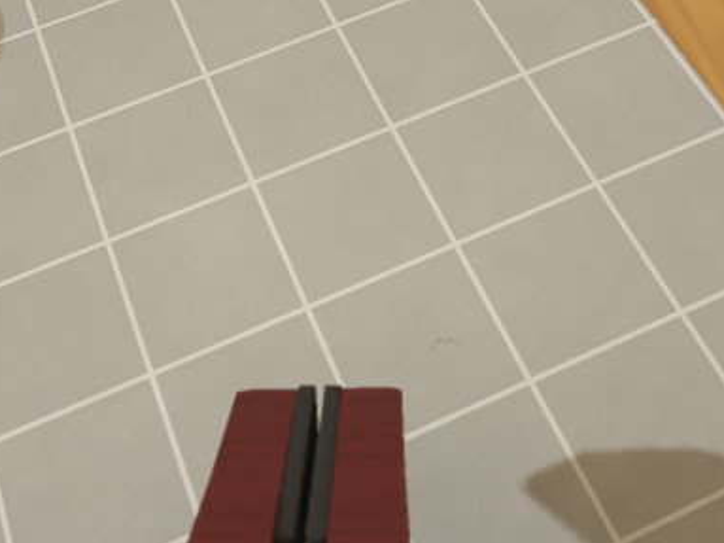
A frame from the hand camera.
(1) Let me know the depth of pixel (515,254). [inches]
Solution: Its depth is about 5.5 in.
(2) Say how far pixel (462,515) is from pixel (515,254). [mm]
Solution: Best guess: 40 mm.
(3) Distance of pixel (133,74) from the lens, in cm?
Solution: I'd estimate 16.5 cm.
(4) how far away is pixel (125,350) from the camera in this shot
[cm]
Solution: The depth is 14.1 cm.
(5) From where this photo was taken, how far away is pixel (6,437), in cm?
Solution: Roughly 13.6 cm from the viewpoint.
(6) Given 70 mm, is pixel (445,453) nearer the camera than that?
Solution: No
